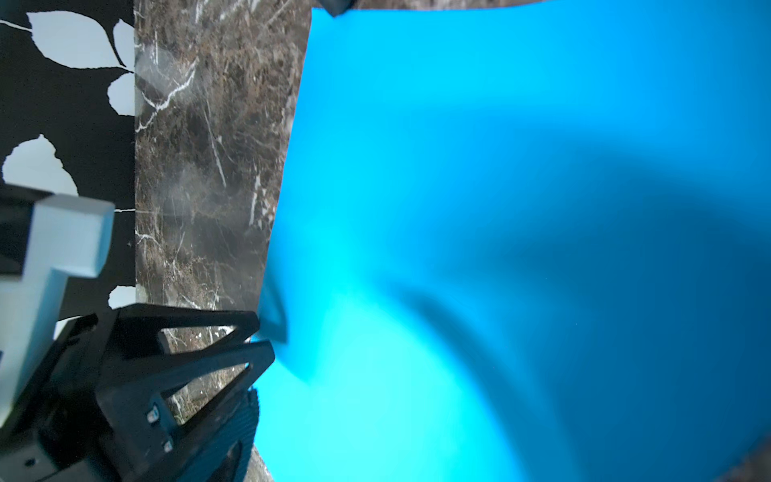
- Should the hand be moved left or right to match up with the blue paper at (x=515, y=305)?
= right
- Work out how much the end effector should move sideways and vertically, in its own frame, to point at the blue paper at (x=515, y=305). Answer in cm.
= right: 4.7 and up: 2.7
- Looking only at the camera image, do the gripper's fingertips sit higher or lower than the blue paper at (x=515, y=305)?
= lower
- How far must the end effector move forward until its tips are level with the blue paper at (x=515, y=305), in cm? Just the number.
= 1.5
